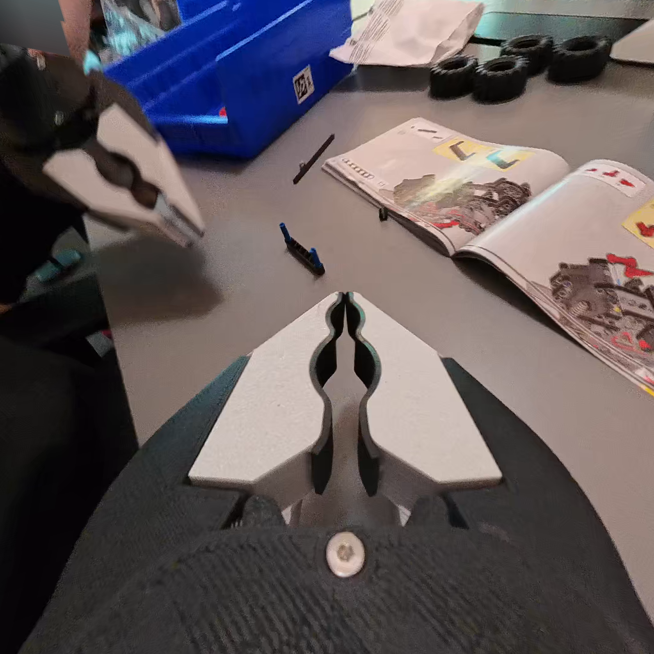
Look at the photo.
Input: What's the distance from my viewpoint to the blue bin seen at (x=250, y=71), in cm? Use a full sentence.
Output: The blue bin seen at (x=250, y=71) has a depth from the camera of 36.1 centimeters.
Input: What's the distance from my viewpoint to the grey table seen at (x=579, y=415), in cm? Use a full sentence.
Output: The camera sees the grey table seen at (x=579, y=415) at a depth of 15.8 centimeters.
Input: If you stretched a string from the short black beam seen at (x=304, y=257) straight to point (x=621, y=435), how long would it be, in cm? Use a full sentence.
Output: The straight-line distance between the short black beam seen at (x=304, y=257) and point (x=621, y=435) is 22.8 centimeters.
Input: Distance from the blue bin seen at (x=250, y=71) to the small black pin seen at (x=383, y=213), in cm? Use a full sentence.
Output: The distance separating the small black pin seen at (x=383, y=213) and the blue bin seen at (x=250, y=71) is roughly 23.5 centimeters.
